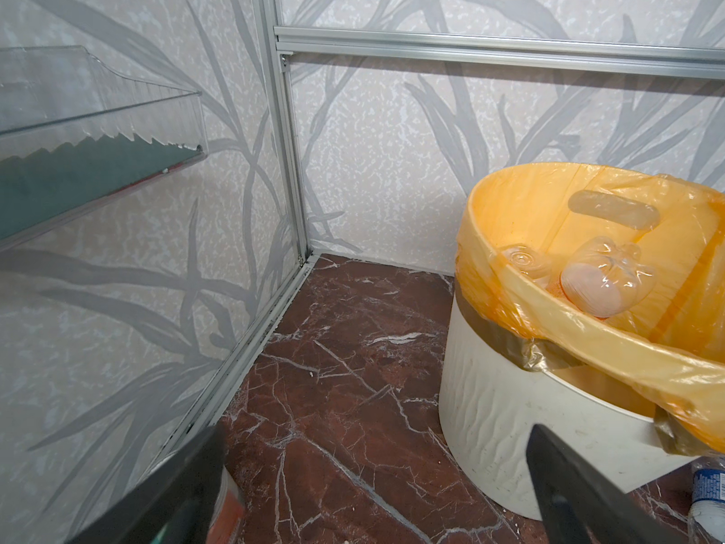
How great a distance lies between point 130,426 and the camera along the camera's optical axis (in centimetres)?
40.5

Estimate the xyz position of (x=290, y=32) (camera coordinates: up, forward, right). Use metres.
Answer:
(0.351, 0.482, -0.112)

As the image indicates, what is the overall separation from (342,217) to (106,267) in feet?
1.416

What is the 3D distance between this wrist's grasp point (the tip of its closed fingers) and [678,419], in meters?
0.186

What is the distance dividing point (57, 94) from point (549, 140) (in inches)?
24.28

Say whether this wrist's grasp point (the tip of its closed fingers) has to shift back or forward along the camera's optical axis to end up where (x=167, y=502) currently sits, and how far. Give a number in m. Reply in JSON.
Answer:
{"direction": "back", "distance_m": 0.022}

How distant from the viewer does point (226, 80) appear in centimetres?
45.8

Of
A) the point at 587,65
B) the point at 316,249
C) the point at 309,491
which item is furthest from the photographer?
the point at 316,249

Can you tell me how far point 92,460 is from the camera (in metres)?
0.366

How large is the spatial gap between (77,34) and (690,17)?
27.04 inches

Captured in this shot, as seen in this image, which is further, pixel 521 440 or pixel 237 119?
pixel 237 119

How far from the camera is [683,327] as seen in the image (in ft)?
1.001

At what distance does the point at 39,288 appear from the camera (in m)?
0.293

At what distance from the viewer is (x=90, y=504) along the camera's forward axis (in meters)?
0.370

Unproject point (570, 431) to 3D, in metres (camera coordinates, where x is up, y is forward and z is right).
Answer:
(-0.109, 0.217, 0.153)

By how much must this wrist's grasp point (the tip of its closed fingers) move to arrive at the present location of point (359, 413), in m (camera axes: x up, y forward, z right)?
(-0.138, 0.343, -0.006)

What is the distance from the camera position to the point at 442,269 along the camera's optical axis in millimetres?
668

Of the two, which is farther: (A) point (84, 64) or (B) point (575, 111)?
(B) point (575, 111)

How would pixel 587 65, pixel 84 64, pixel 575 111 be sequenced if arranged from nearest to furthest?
pixel 84 64 → pixel 587 65 → pixel 575 111

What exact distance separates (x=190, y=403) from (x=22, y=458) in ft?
0.670

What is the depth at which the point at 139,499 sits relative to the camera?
6.8cm

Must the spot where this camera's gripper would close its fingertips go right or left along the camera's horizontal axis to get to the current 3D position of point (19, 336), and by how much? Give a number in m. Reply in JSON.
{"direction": "left", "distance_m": 0.309}

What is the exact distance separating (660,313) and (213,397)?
0.605m

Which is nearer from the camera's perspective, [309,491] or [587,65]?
[309,491]

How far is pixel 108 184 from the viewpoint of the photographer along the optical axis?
0.222m

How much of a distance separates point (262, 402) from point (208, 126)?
1.244 feet

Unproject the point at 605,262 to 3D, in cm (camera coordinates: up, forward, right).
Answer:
(0.8, 25.7, 21.3)
